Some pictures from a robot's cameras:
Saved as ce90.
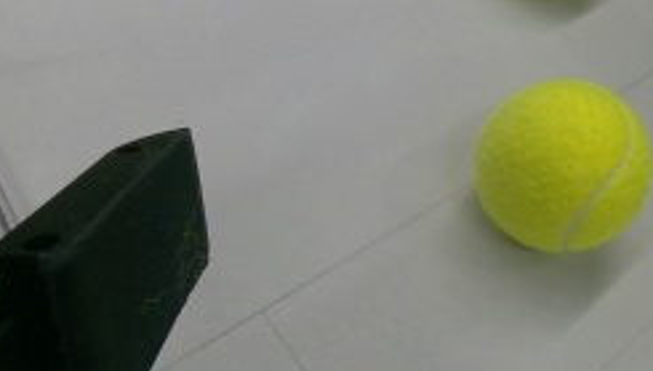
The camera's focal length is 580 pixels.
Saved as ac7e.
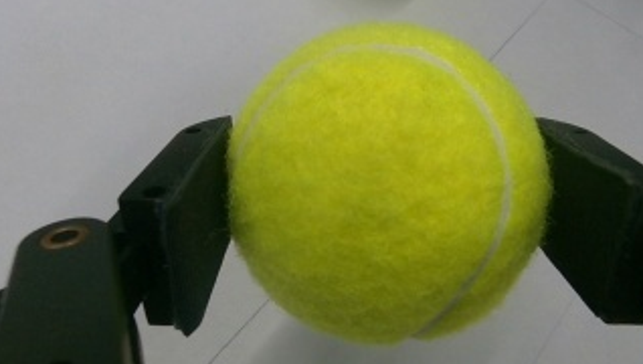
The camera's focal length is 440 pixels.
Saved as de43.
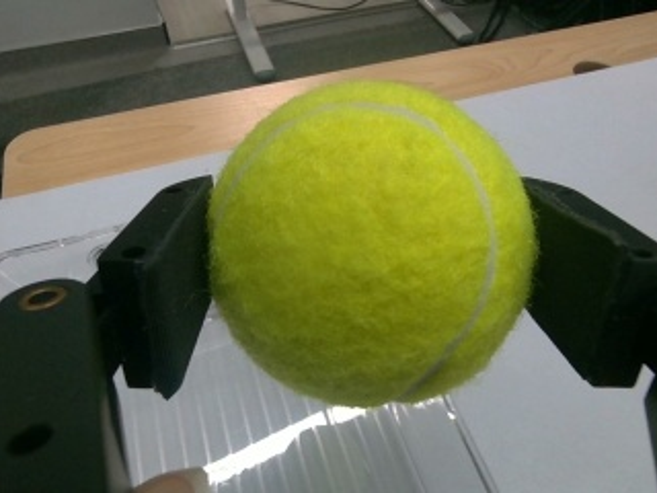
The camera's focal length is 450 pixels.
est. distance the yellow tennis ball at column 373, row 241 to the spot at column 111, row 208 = 11 inches
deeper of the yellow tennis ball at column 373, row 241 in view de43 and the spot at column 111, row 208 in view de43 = the spot at column 111, row 208 in view de43
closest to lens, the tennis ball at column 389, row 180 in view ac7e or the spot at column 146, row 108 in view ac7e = the tennis ball at column 389, row 180 in view ac7e
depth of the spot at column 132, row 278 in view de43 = 3 inches
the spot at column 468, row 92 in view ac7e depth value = 3 inches
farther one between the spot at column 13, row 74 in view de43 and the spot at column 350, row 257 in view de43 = the spot at column 13, row 74 in view de43
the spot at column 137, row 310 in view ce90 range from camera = 3 inches
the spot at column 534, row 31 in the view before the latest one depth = 9 inches
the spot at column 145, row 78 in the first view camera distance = 11 inches
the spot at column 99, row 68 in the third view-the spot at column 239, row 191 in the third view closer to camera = the spot at column 239, row 191 in the third view
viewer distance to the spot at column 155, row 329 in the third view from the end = 3 inches
